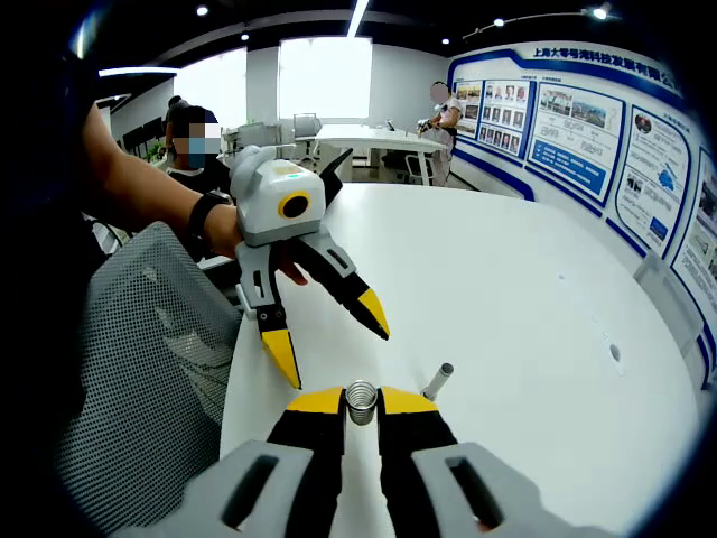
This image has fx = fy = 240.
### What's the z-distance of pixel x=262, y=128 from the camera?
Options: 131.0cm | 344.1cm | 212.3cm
212.3cm

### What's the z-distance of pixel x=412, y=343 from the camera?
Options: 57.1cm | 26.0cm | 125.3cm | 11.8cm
26.0cm

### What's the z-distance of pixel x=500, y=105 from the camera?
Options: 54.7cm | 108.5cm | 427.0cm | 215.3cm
215.3cm

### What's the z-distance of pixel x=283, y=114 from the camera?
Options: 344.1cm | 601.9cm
344.1cm

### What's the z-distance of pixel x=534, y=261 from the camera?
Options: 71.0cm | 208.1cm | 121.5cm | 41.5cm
41.5cm

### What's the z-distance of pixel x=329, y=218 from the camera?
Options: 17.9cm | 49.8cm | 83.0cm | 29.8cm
49.8cm

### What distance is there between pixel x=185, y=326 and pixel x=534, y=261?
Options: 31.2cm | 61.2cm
61.2cm

